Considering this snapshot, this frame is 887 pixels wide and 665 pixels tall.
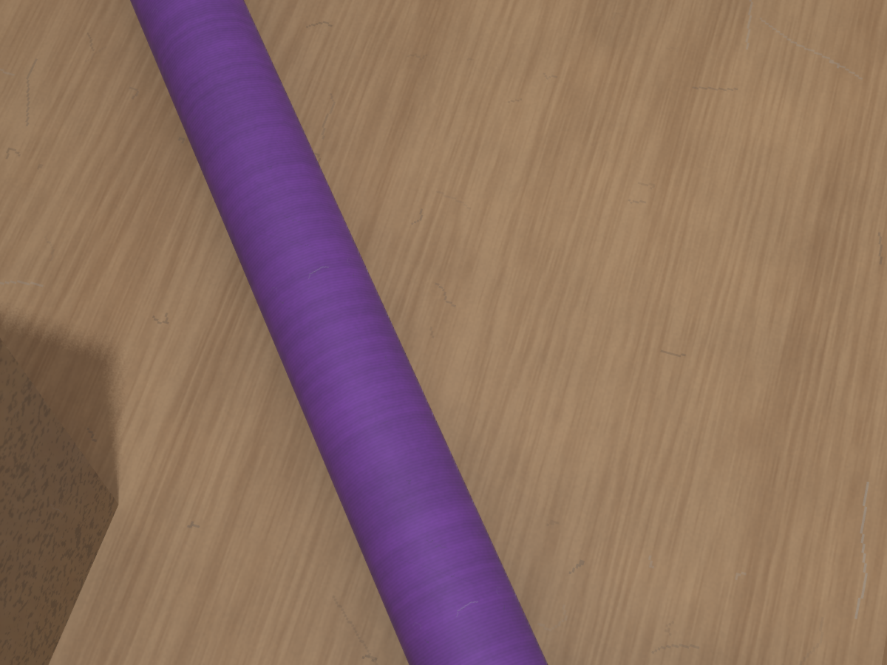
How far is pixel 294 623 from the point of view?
0.30 meters

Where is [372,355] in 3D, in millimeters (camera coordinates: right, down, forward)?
(-15, 5, 293)

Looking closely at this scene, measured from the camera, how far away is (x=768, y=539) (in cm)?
30.3

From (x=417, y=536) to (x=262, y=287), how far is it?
0.07 meters

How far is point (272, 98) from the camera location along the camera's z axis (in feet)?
1.05

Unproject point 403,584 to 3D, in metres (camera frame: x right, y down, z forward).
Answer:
(-0.008, 0.049, 0.276)

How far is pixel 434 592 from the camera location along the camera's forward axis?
0.896 ft

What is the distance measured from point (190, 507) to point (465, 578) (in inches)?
2.63

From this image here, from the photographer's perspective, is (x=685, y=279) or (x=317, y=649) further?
(x=685, y=279)

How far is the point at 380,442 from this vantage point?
285mm

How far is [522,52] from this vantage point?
352 mm

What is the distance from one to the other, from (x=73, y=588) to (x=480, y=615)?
0.09 meters

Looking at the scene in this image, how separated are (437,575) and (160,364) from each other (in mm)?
86

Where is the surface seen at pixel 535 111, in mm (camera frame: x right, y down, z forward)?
(22, -53, 345)

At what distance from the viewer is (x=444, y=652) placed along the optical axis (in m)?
0.27

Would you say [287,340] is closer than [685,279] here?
Yes

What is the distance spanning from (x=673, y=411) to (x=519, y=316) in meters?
0.04

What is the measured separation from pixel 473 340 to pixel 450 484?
0.152 ft

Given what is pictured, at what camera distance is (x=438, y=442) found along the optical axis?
0.952 ft

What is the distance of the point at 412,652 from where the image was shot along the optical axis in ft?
0.90
